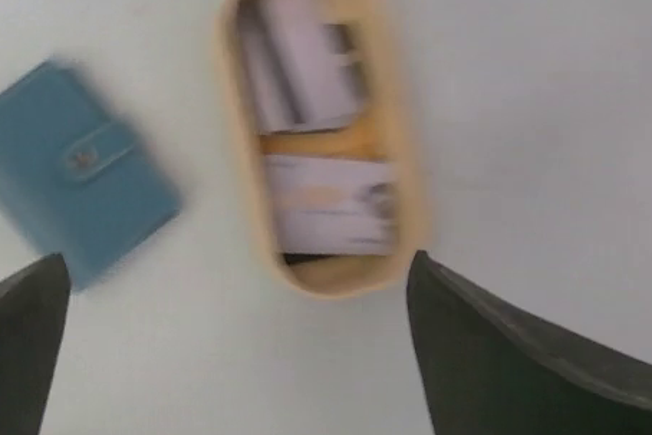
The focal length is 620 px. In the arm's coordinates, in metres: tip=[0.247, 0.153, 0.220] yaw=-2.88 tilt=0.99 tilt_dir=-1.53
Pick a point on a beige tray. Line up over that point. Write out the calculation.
Beige tray: pixel (345, 276)
Going straight down, the gripper lands at: (121, 249)
Offset right in the image ≈ 0.132 m
Offset up in the image ≈ -0.017 m
Image right, in the arm's axes = (cos(yaw), sin(yaw)) = (cos(-2.88), sin(-2.88)) = (-0.966, -0.259)
Image up, in the arm's axes = (-sin(yaw), cos(yaw)) = (0.259, -0.966)
Move = offset right · image right + offset up · image up = 0.132 · (-0.966, -0.259) + (-0.017) · (0.259, -0.966) = (-0.132, -0.018) m
New position = tip + move = (0.247, 0.153) + (-0.132, -0.018) = (0.115, 0.135) m
Length of the move = √((-0.132)² + (-0.018)²) = 0.133 m
Lined up before moving (within 0.02 m)? 0.133 ≥ 0.02, so no
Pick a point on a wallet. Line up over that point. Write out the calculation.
Wallet: pixel (52, 155)
Going straight down, the gripper lands at: (121, 249)
Offset right in the image ≈ -0.037 m
Offset up in the image ≈ 0.049 m
Image right, in the arm's axes = (cos(yaw), sin(yaw)) = (cos(-2.88), sin(-2.88)) = (-0.966, -0.259)
Image up, in the arm's axes = (-sin(yaw), cos(yaw)) = (0.259, -0.966)
Move = offset right · image right + offset up · image up = -0.037 · (-0.966, -0.259) + 0.049 · (0.259, -0.966) = (0.048, -0.038) m
New position = tip + move = (0.247, 0.153) + (0.048, -0.038) = (0.295, 0.115) m
Length of the move = √(0.048² + (-0.038)²) = 0.061 m
Lined up before moving (within 0.02 m)? 0.061 ≥ 0.02, so no
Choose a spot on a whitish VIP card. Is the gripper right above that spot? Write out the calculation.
Whitish VIP card: pixel (332, 194)
Going straight down, the gripper lands at: (121, 249)
Offset right in the image ≈ 0.125 m
Offset up in the image ≈ 0.032 m
Image right, in the arm's axes = (cos(yaw), sin(yaw)) = (cos(-2.88), sin(-2.88)) = (-0.966, -0.259)
Image up, in the arm's axes = (-sin(yaw), cos(yaw)) = (0.259, -0.966)
Move = offset right · image right + offset up · image up = 0.125 · (-0.966, -0.259) + 0.032 · (0.259, -0.966) = (-0.112, -0.063) m
New position = tip + move = (0.247, 0.153) + (-0.112, -0.063) = (0.135, 0.090) m
Length of the move = √((-0.112)² + (-0.063)²) = 0.129 m
Lined up (within 0.02 m)? 0.129 ≥ 0.02, so no
